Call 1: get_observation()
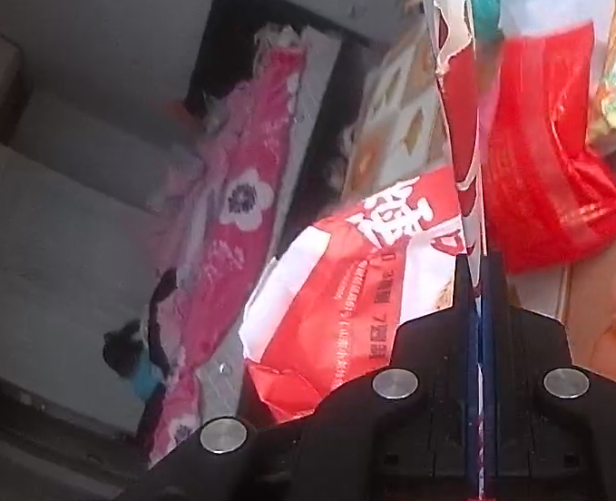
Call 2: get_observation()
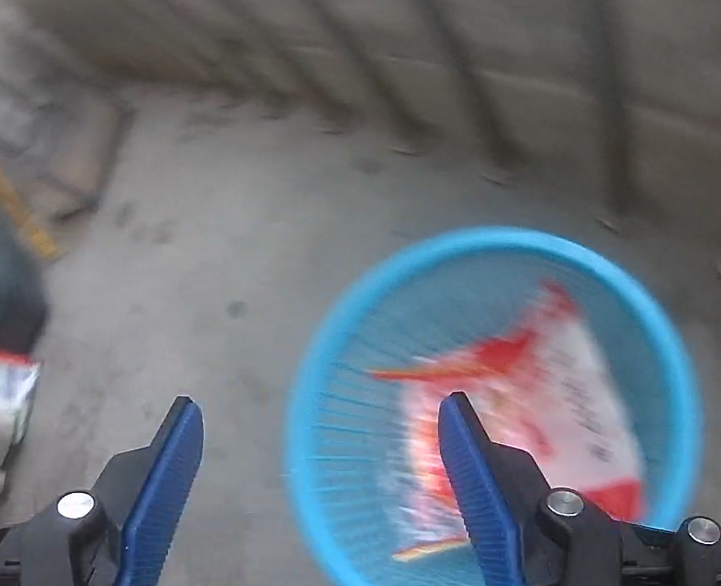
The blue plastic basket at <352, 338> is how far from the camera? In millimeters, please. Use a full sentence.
From the lens, the blue plastic basket at <352, 338> is about 317 millimetres away.
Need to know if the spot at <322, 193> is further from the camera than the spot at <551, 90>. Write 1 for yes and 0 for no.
1
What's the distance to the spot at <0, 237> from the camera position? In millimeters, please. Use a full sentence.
The photo places the spot at <0, 237> at a depth of 1001 millimetres.
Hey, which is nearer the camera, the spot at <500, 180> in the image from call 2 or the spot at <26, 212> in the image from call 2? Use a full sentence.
Comparing the spot at <500, 180> in the image from call 2 and the spot at <26, 212> in the image from call 2, the smaller distance from the camera belongs to the spot at <500, 180> in the image from call 2.
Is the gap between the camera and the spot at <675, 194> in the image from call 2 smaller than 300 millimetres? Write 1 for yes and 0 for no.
0
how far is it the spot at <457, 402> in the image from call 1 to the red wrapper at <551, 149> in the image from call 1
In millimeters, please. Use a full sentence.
A string stretched from the spot at <457, 402> in the image from call 1 to the red wrapper at <551, 149> in the image from call 1 would measure 168 millimetres.
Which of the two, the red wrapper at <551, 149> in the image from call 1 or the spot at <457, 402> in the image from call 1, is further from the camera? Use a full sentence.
As for the red wrapper at <551, 149> in the image from call 1 and the spot at <457, 402> in the image from call 1, the farther away is the red wrapper at <551, 149> in the image from call 1.
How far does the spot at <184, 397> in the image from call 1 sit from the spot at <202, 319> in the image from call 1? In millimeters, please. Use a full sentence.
The Euclidean distance from the spot at <202, 319> in the image from call 1 to the spot at <184, 397> in the image from call 1 measures 311 millimetres.
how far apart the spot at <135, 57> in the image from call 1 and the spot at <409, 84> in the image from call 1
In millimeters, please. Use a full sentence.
The spot at <409, 84> in the image from call 1 lies at a distance from the spot at <135, 57> in the image from call 1 of about 2983 millimetres.
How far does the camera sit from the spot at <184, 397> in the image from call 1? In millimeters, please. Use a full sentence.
Looking through the camera, the spot at <184, 397> in the image from call 1 is about 2085 millimetres away.
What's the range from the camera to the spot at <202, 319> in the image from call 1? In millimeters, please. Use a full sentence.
Looking through the camera, the spot at <202, 319> in the image from call 1 is about 2150 millimetres away.
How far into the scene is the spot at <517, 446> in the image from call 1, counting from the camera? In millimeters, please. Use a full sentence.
The depth of the spot at <517, 446> in the image from call 1 is 73 millimetres.
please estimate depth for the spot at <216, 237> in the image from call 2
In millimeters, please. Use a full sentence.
Relative to the camera, the spot at <216, 237> in the image from call 2 sits at a depth of 766 millimetres.
